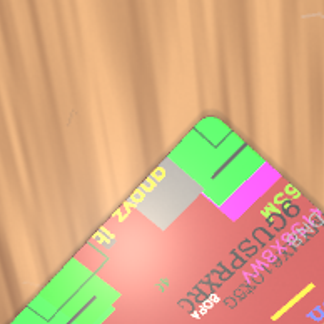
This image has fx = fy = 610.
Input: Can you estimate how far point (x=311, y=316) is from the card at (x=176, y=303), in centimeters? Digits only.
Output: 3.1
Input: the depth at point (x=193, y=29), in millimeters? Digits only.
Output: 120
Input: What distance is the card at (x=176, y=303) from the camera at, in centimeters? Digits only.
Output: 13.8
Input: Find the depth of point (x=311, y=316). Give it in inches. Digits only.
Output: 5.5
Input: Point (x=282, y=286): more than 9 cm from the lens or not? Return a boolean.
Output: true
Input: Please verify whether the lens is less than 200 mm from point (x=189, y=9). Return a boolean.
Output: true
